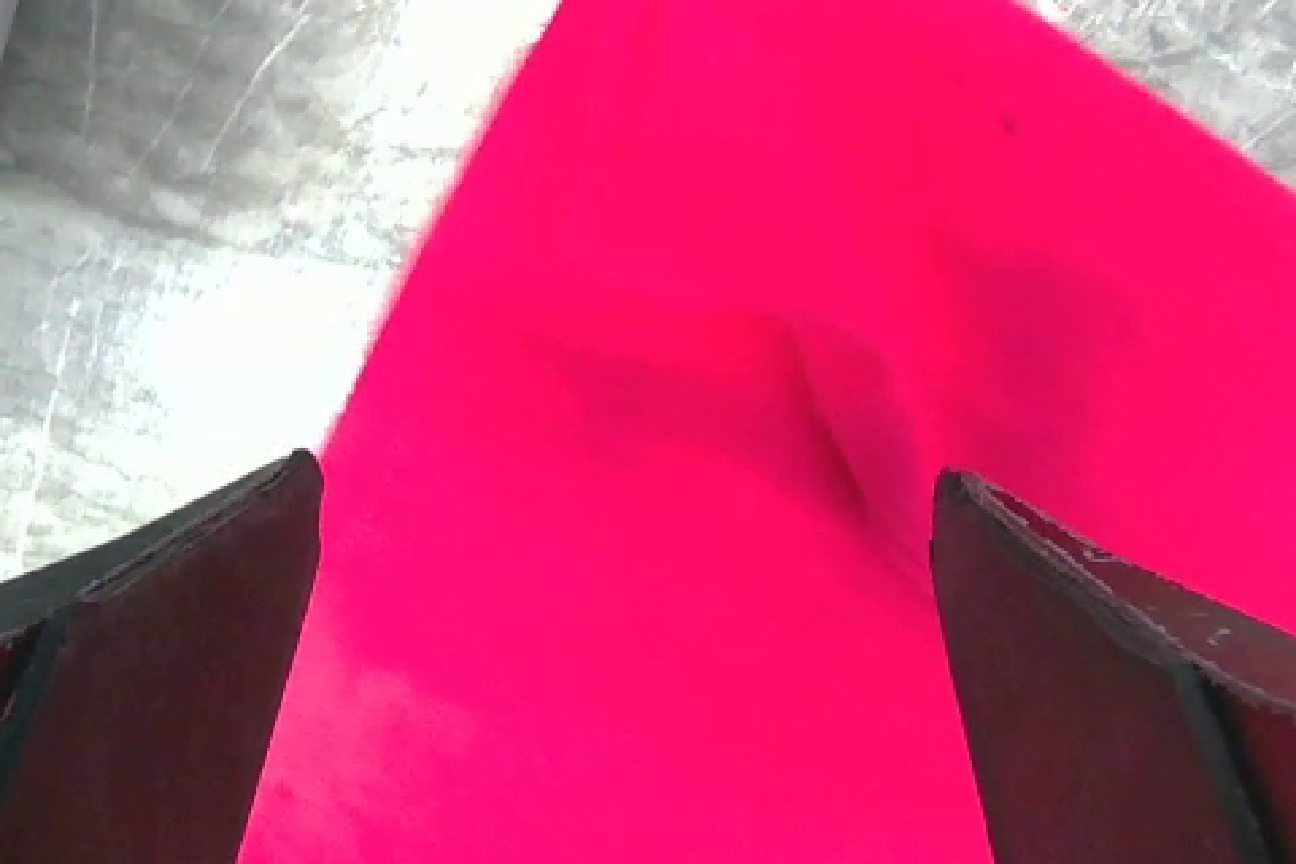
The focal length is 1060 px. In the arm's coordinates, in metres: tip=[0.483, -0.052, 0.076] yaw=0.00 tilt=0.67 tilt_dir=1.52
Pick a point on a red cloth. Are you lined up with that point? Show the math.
Red cloth: at (805, 233)
Going straight down, the gripper lands at: (626, 394)
Gap right in the picture ≈ 0.032 m
Gap up in the picture ≈ 0.032 m
Picture right, in the arm's axes = (cos(yaw), sin(yaw)) = (cos(0.00), sin(0.00)) = (1.000, 0.000)
Picture up, in the arm's axes = (-sin(yaw), cos(yaw)) = (0.000, 1.000)
Move = gap right · picture right + gap up · picture up = 0.032 · (1.000, 0.000) + 0.032 · (0.000, 1.000) = (0.032, 0.032) m
New position = tip + move = (0.483, -0.052) + (0.032, 0.032) = (0.515, -0.020) m
Distance to move = √(0.032² + 0.032²) = 0.045 m
Lined up (within 0.02 m)? 0.045 ≥ 0.02, so no
